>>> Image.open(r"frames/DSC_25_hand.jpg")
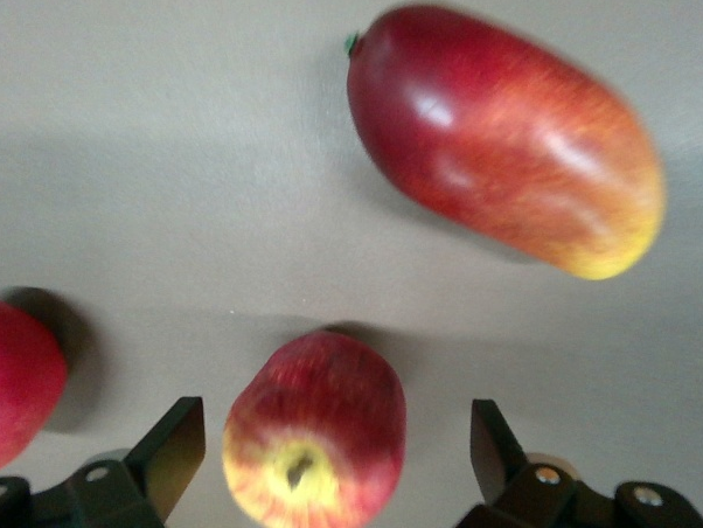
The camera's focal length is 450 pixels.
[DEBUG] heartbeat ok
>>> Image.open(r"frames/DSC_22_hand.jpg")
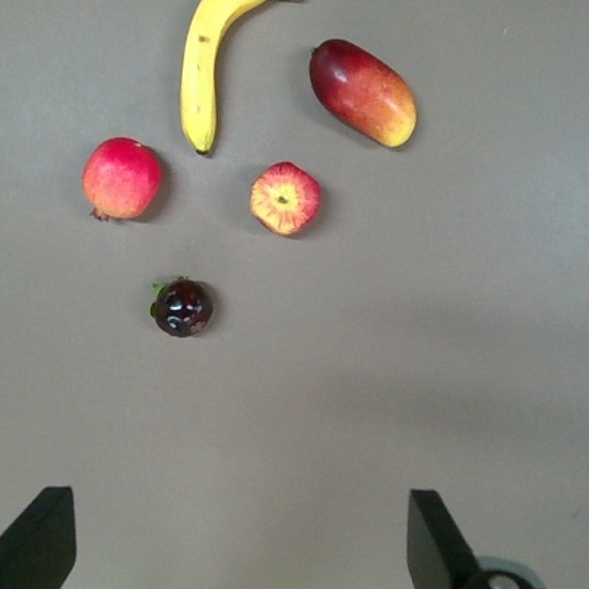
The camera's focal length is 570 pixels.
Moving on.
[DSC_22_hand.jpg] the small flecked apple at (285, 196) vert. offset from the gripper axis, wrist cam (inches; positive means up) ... +5
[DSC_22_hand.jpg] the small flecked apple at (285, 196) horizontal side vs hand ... right
